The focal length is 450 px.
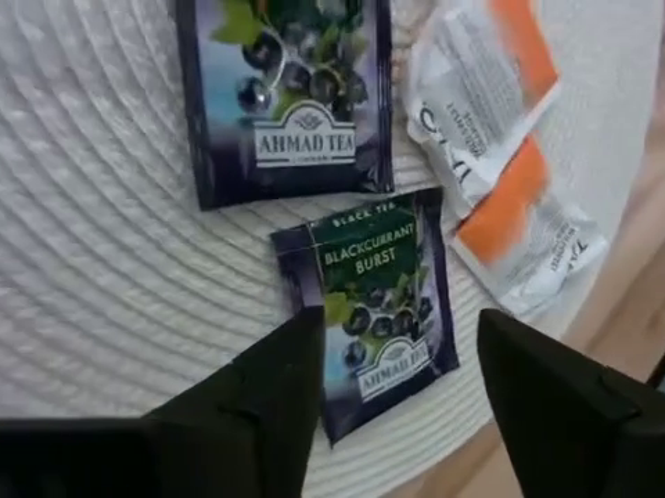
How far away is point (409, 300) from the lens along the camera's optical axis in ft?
0.55

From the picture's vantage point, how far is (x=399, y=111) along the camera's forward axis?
5.99 inches

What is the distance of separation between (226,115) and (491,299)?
137 mm

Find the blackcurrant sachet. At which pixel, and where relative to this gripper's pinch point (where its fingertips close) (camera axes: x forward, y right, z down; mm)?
[380, 311], offset (52, -2, 2)

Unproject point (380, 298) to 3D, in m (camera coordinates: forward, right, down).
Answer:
(0.158, 0.017, 0.017)

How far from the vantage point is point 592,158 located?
224 mm

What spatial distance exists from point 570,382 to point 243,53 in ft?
0.36

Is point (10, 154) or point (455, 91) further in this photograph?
point (455, 91)

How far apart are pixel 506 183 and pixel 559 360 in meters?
0.13

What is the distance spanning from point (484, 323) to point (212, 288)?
7.4 centimetres

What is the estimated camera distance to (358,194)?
14.9 centimetres

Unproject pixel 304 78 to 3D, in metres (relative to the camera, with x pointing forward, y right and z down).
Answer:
(0.131, -0.008, -0.049)

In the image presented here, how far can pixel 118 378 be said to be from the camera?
12.0 centimetres

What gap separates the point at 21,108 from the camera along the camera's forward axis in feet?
0.33

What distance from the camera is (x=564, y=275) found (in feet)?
0.74

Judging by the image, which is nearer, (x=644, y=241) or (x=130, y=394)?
(x=130, y=394)

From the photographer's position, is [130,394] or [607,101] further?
[607,101]

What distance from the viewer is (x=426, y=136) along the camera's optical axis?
0.16 metres
